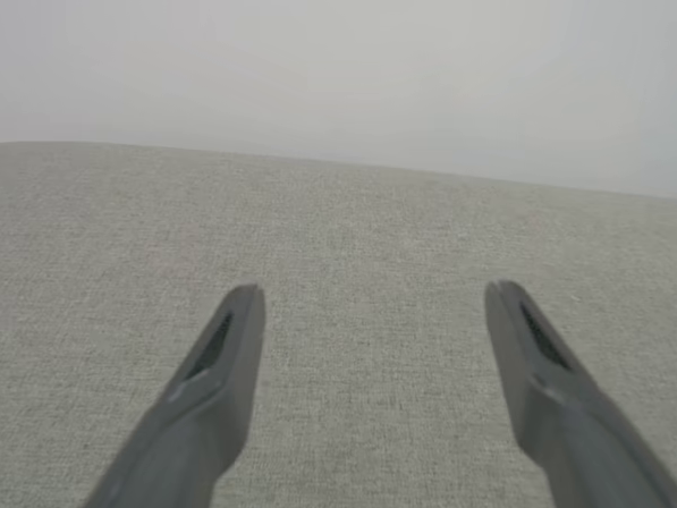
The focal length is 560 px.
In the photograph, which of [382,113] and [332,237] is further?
[382,113]

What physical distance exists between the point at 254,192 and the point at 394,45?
0.264 m

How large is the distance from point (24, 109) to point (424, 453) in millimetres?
570

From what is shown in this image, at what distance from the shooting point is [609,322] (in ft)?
0.960

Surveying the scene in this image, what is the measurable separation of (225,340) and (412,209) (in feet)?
1.001

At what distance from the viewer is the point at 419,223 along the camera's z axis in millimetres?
368

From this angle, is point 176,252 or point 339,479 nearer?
point 339,479

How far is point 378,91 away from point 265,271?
0.341 m

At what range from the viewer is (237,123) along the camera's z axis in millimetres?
607

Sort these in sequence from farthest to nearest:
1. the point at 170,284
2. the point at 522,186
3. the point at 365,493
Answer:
1. the point at 522,186
2. the point at 170,284
3. the point at 365,493

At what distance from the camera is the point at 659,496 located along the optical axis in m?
0.060

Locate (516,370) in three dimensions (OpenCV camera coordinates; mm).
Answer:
(27, 18, 85)

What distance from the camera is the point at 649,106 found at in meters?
0.599

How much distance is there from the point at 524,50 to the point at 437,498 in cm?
49.4

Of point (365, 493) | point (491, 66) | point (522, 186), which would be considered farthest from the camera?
point (491, 66)

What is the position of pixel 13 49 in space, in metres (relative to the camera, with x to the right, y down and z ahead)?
(-0.326, -0.205, 0.560)

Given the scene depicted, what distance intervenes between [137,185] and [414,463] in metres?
0.276

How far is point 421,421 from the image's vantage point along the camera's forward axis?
23.8 cm

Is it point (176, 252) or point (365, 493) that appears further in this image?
point (176, 252)

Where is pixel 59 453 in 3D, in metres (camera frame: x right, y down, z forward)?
(-0.105, 0.075, 0.221)

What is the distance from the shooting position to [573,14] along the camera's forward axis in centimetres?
54.1

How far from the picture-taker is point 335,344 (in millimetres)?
271

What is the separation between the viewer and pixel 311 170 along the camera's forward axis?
43.4 cm
